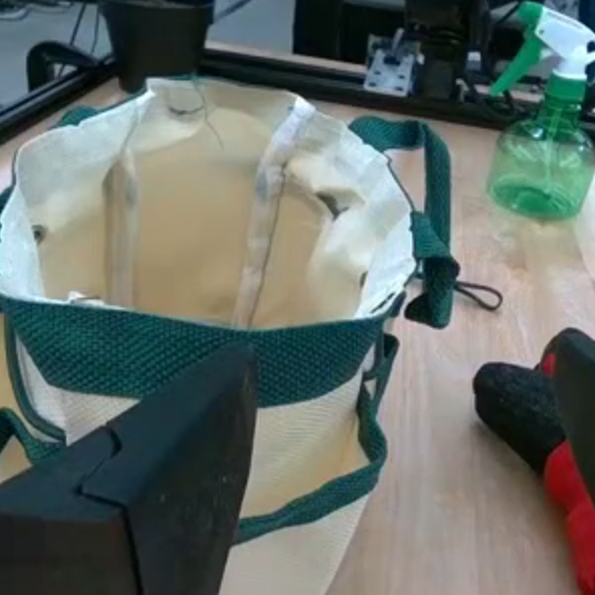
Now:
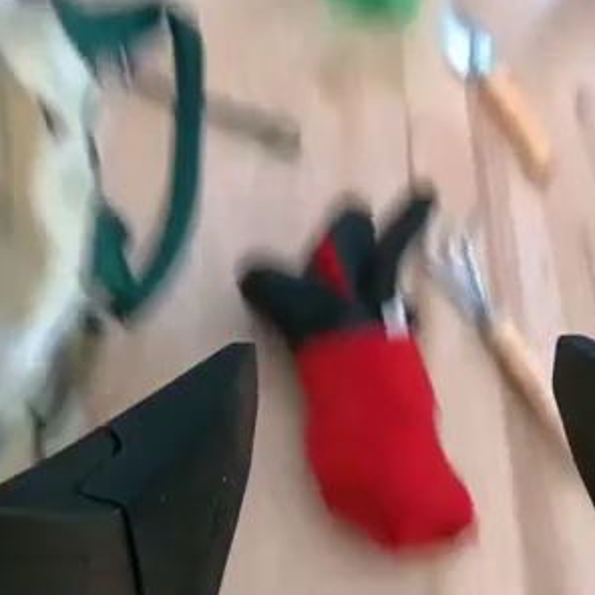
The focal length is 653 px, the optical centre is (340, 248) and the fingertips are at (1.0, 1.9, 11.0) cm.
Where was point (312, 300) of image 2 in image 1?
[547, 396]
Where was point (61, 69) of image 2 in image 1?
[350, 158]
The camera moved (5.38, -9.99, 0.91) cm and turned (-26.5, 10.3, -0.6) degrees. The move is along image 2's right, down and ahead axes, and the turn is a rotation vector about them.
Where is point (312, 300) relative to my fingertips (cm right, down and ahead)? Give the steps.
Match in image 1: (547, 396)
Lens distortion: small
Without the rotation = (547, 396) rotated by (26.5, -10.3, 0.6) degrees = (422, 89)
Shift in y = 89 − 300 = -211 px
Pixels from centre = 89 − 248 = -159 px
Depth = (focal length × move down − pixels from centre × move ahead) ÷ shift = (653 × (-9.99) − (-159) × 0.91) ÷ (-211) = (-6523.47 − (-144.69)) ÷ (-211) = -6378.78 ÷ (-211) = 30.2 cm
Right of the camera = (x − centre x) × depth ÷ focal length = (312 − 340) × 30.2 ÷ 653 = -1.3 cm
Down from the camera = (y − centre y) × depth ÷ focal length = (300 − 248) × 30.2 ÷ 653 = 2.4 cm
From the fingertips = (right, down, depth) − fingertips = (-1.3, 2.4, 30.2) − (1.0, 1.9, 11.0) = (-2.3, 0.5, 19.2) cm
Between the fingers? no
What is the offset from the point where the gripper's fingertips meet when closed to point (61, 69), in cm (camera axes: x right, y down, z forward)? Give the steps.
Match in image 1: (350, 158)
Lens distortion: small
Without the rotation = (350, 158) rotated by (26.5, -10.3, 0.6) degrees = (222, -204)
Shift in y = -204 − 69 = -273 px
Pixels from centre = -204 − 248 = -452 px
Depth = (focal length × move down − pixels from centre × move ahead) ÷ shift = (653 × (-9.99) − (-452) × 0.91) ÷ (-273) = (-6523.47 − (-411.32)) ÷ (-273) = -6112.15 ÷ (-273) = 22.4 cm
Right of the camera = (x − centre x) × depth ÷ focal length = (61 − 340) × 22.4 ÷ 653 = -9.6 cm
Down from the camera = (y − centre y) × depth ÷ focal length = (69 − 248) × 22.4 ÷ 653 = -6.1 cm
From the fingertips = (right, down, depth) − fingertips = (-9.6, -6.1, 22.4) − (1.0, 1.9, 11.0) = (-10.6, -8.0, 11.4) cm
Between the fingers? no
